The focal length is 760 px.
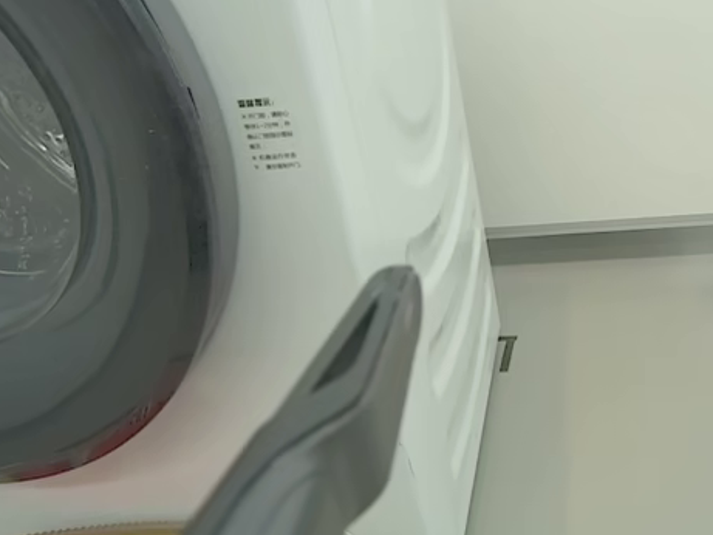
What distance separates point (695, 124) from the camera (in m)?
0.975

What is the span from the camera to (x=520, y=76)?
101.4 centimetres

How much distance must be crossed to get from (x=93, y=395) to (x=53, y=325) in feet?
0.190

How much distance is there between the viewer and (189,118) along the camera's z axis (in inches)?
18.61

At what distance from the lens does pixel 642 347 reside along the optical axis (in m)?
0.957

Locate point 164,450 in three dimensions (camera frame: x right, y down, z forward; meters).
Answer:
(-0.143, 0.141, 0.626)

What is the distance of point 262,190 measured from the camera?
1.671 feet

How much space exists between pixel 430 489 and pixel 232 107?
1.123 feet

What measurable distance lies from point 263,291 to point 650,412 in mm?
512

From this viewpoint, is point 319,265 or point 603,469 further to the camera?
point 603,469

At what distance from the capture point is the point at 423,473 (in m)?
0.608

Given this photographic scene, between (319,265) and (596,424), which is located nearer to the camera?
(319,265)

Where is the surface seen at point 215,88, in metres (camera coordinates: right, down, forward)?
(-0.082, -0.107, 0.488)

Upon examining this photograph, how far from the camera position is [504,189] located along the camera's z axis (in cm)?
109.9

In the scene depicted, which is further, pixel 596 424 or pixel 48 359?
pixel 596 424

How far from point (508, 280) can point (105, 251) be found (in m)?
0.803

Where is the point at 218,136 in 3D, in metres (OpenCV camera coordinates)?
(-0.080, -0.079, 0.491)

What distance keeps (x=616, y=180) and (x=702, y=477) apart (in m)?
0.475

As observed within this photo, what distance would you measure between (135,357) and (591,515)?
452mm

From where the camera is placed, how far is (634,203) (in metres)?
1.054

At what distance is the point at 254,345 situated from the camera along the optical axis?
22.21 inches
